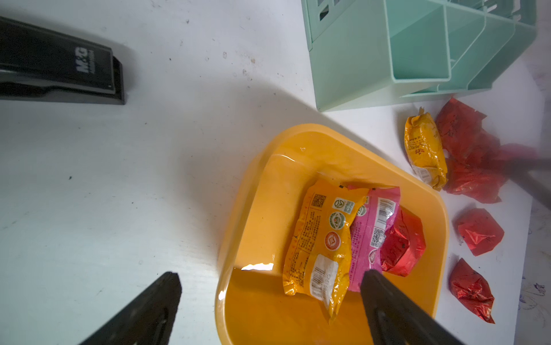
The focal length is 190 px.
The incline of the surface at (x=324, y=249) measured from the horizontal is 66°.
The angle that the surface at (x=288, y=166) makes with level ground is 4°.
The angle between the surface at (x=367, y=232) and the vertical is 42°.
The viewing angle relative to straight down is 25°.
